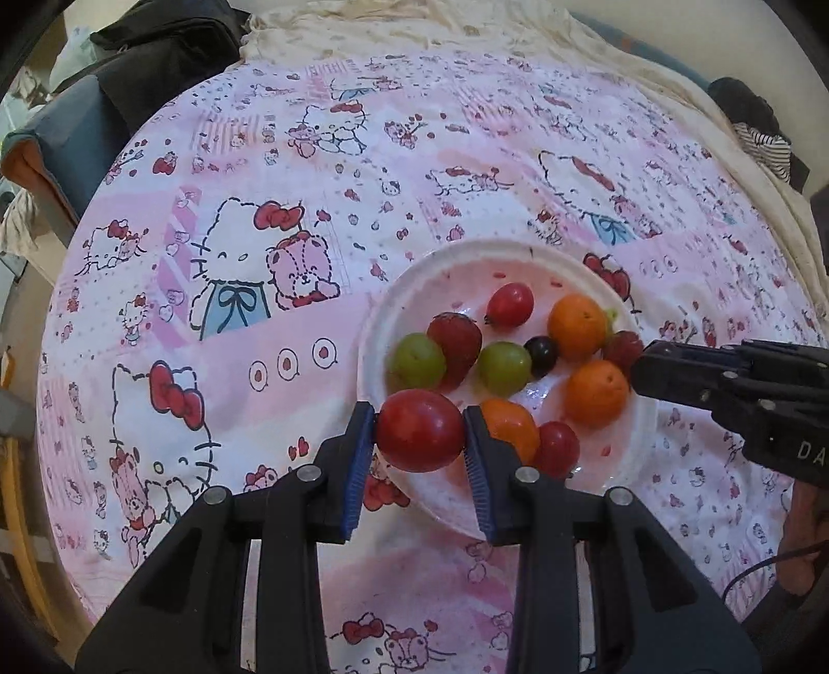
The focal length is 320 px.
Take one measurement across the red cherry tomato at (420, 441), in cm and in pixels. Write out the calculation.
Real span ≈ 3.0 cm
Opposite edges: (420, 389), (420, 472)
Span in the image = 472 − 389 = 83 px
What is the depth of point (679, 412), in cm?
17.2
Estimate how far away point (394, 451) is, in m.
0.10
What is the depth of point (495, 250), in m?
0.22
